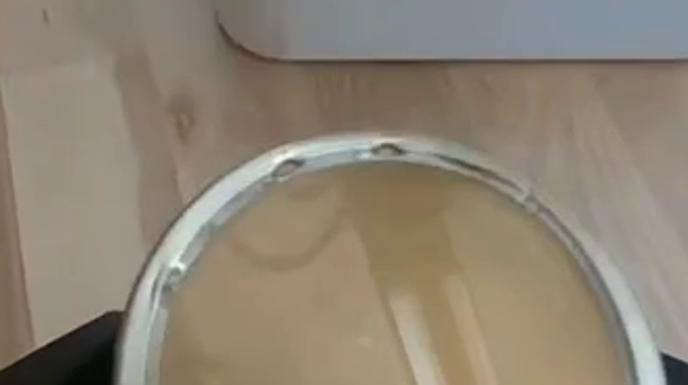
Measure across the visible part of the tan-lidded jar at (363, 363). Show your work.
Actual size ~ 6.0 cm
Edges: (116, 363), (661, 363)
Apparent size = 661 - 116 = 545 px
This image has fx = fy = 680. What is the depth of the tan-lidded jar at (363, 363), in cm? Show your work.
Distance from the camera = focal length * actual size / apparent size = 680 * 6.0 / 545 = 7.5 cm
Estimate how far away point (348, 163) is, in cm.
8.5
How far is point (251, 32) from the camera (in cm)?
21.3
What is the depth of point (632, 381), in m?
0.074
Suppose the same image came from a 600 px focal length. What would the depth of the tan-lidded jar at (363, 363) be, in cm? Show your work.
Distance from the camera = focal length * actual size / apparent size = 600 * 6.0 / 545 = 6.6 cm
